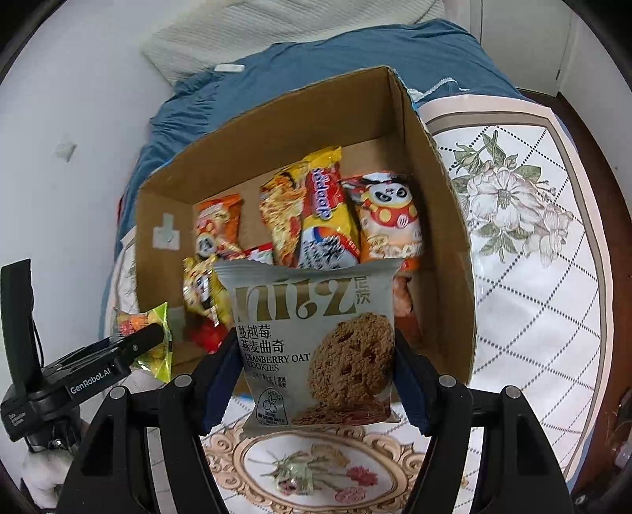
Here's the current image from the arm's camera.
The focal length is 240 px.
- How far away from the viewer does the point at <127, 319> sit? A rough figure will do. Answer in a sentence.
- Along the camera's viewing axis, the point at <127, 319> is 18cm out.
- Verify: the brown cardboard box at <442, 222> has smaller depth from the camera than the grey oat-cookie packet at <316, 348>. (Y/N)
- N
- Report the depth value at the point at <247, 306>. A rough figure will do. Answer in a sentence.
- The point at <247, 306> lies at roughly 10cm from the camera.
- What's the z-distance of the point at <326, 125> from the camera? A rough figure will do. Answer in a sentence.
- From the viewpoint of this photo, the point at <326, 125> is 22cm away.
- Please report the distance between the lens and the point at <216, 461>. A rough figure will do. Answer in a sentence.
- In this image, the depth of the point at <216, 461> is roughly 27cm.
